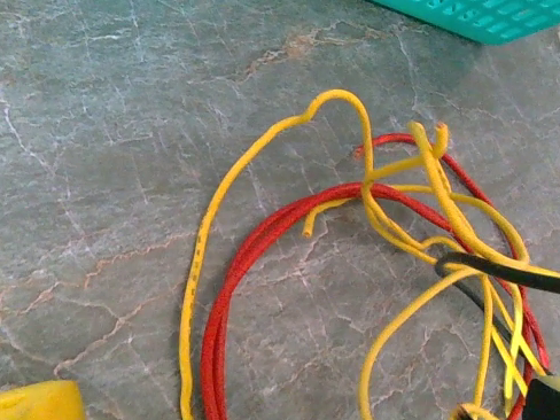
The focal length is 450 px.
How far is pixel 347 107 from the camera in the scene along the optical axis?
7.29 inches

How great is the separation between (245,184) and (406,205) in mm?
70

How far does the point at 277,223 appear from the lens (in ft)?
0.489

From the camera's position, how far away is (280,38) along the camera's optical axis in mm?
179

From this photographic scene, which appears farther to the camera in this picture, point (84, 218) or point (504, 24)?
point (504, 24)

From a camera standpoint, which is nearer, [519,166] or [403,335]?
[403,335]

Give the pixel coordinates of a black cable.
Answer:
(559,287)

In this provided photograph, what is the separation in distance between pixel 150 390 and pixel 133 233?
0.141 ft

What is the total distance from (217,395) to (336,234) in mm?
69

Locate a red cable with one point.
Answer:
(215, 337)

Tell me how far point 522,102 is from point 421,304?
0.505 ft

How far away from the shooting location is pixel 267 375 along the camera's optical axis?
13.4 centimetres

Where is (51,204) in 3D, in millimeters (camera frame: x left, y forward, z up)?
(60, 121, 1)

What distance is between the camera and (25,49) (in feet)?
0.429

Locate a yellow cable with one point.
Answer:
(197, 263)

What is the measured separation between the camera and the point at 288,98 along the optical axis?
0.564 ft

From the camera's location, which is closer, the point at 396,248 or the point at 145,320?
the point at 145,320

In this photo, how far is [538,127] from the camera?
0.256 metres

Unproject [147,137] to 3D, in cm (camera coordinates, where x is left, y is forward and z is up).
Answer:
(4.0, 14.0, 2.2)

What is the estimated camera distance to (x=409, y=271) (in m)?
0.174
